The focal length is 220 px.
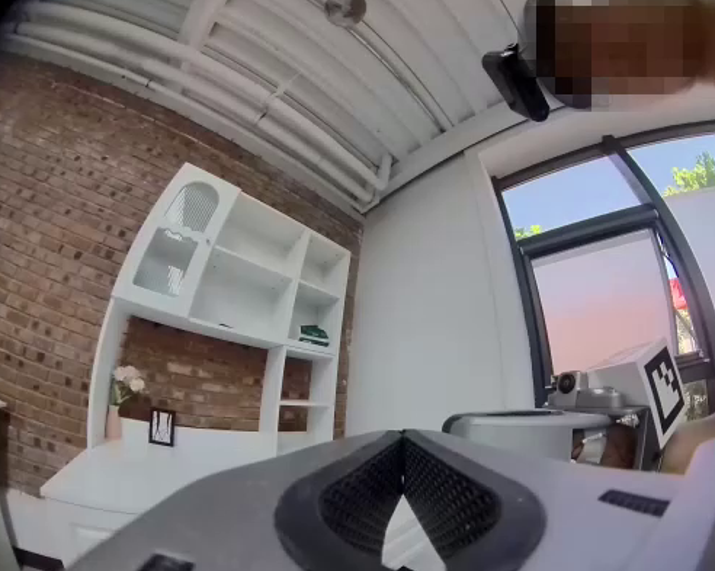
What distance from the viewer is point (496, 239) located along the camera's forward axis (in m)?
1.023

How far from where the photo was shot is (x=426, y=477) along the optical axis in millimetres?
65

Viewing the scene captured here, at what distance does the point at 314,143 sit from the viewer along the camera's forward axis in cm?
153.0

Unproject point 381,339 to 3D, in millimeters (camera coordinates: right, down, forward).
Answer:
(150, 348, 1383)

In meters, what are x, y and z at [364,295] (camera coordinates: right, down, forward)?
(0.049, 0.077, 1.701)

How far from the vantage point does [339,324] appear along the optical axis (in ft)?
4.033

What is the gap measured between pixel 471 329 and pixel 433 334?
217 millimetres

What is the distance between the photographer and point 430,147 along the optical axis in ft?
5.409

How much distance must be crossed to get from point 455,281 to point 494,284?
23.3 centimetres

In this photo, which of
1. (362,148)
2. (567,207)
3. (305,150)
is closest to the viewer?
(567,207)

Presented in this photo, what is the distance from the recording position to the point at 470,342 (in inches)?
36.82

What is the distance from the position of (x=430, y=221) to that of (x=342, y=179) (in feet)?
2.474

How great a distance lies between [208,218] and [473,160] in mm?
1655

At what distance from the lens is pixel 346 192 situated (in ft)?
6.053

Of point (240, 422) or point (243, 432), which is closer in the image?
point (243, 432)

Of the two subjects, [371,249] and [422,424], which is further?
[371,249]

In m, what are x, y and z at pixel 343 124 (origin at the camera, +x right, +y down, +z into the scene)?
(-0.157, -1.326, 1.661)

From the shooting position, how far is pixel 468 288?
1057mm

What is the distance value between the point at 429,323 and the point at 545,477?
1186mm

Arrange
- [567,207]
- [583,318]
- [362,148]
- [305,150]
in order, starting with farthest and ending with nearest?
[362,148], [305,150], [567,207], [583,318]

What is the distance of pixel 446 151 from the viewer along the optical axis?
5.053 ft

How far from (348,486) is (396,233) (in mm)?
1746

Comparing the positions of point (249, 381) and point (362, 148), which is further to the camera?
point (362, 148)
